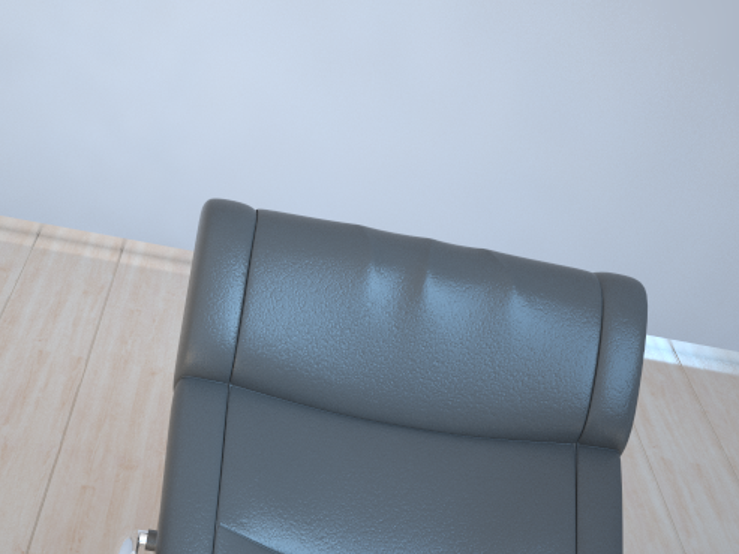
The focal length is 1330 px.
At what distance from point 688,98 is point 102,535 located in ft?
6.87

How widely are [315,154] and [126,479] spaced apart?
4.12 ft

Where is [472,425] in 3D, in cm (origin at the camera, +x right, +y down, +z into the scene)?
(16, 23, 210)

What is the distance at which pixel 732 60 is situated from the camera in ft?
12.4

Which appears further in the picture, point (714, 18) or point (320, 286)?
point (714, 18)

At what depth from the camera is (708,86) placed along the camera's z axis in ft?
12.5

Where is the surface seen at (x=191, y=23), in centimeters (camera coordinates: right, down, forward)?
(-50, -71, 368)

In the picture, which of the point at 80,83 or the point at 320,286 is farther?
the point at 80,83

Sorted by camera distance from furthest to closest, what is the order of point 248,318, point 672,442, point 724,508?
point 672,442
point 724,508
point 248,318

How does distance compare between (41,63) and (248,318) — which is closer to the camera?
(248,318)

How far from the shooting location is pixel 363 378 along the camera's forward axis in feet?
6.80

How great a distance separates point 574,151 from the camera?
3.90 meters

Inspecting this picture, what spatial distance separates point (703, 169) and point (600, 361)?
199cm

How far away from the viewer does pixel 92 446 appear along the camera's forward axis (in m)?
3.07

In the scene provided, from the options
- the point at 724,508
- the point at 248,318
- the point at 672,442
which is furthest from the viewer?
the point at 672,442

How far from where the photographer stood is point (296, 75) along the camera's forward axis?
3.76 metres

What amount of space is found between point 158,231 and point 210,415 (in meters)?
2.03

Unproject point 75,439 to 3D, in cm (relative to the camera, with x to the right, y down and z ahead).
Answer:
(-68, 37, 309)

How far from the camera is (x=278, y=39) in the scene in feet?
12.2

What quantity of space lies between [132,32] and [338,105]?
613 mm

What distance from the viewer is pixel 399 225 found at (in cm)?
398

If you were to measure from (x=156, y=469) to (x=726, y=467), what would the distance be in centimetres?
157

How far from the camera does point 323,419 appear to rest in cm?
207
